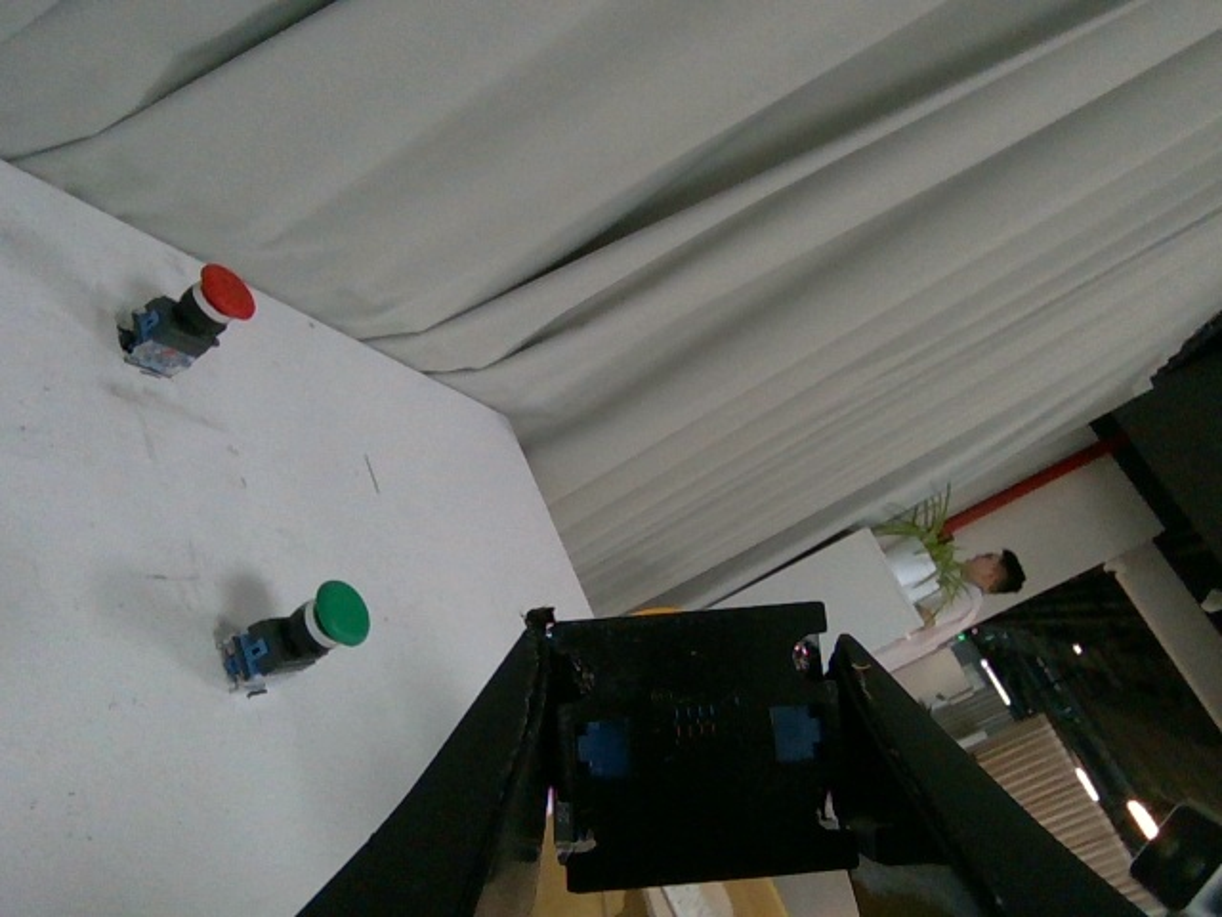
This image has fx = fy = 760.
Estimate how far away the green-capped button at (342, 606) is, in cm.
41.2
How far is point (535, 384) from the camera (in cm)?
93.8
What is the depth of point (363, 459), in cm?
65.9
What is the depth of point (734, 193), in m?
0.713
